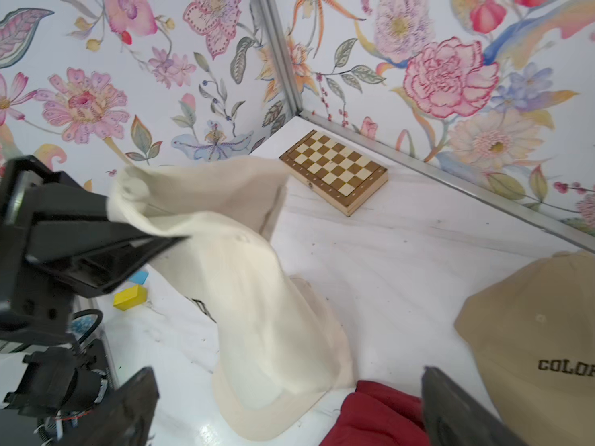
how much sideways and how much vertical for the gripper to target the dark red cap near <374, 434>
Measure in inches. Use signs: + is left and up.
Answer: [-3.6, -8.6]
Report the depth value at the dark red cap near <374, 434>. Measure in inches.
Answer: 11.2
